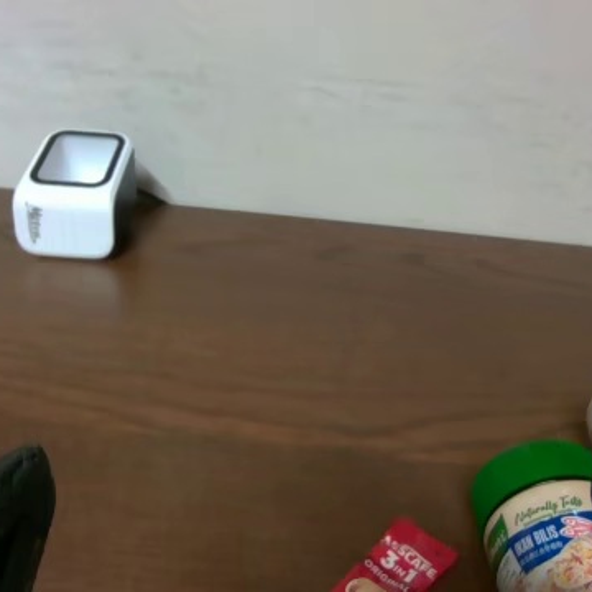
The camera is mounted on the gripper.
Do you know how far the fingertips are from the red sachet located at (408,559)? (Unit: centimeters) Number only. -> 19.2
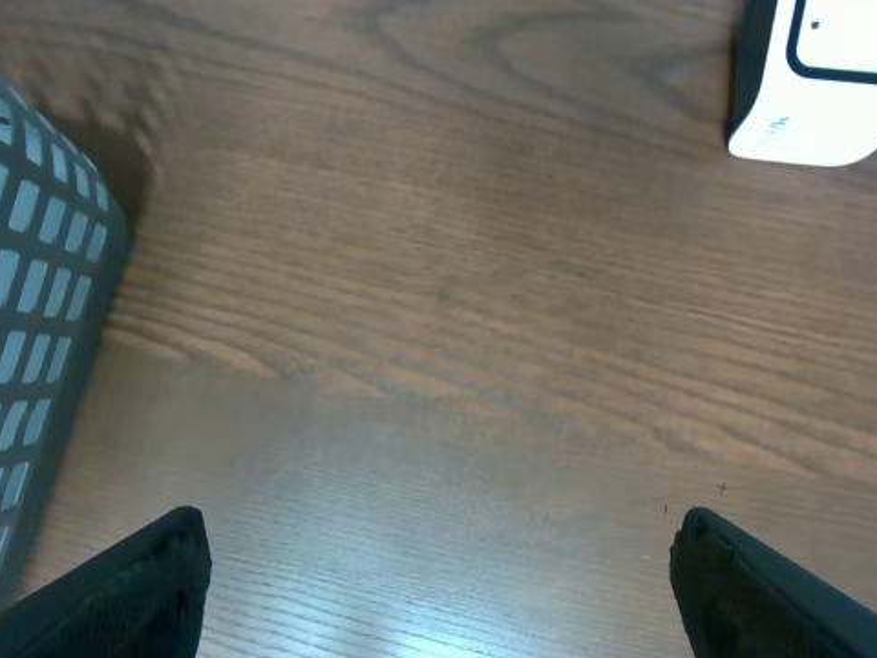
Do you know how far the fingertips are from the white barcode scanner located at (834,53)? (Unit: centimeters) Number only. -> 37.3
